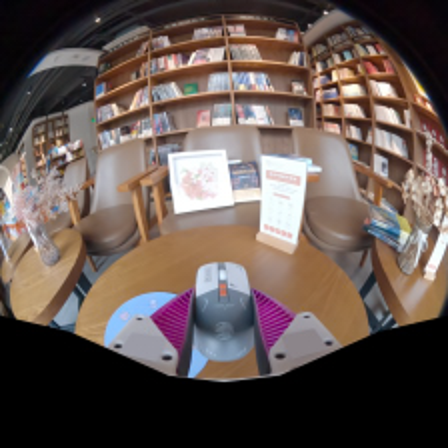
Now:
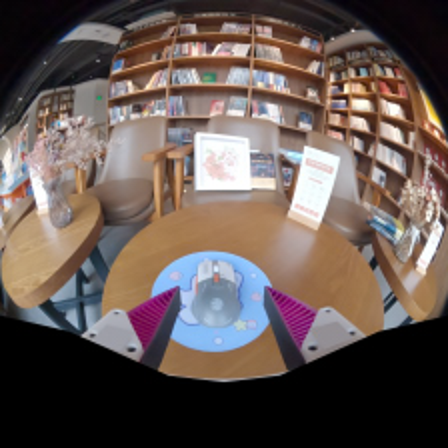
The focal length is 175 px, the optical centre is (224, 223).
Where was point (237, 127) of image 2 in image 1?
[214, 138]
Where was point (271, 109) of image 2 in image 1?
[257, 110]
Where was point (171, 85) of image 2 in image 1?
[153, 102]
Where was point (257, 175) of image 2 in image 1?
[239, 187]
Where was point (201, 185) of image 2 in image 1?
[179, 207]
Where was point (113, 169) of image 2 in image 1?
[102, 197]
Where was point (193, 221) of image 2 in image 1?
[152, 256]
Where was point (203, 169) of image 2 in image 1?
[180, 190]
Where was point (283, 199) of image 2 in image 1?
hidden
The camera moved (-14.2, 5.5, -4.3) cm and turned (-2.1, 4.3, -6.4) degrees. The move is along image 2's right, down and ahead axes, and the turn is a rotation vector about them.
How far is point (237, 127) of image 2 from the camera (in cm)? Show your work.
Match in image 1: (214, 138)
Lens distortion: too large to triangulate
Depth: about 94.4 cm
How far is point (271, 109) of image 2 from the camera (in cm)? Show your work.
Match in image 1: (257, 110)
Lens distortion: too large to triangulate
Depth: about 150.0 cm
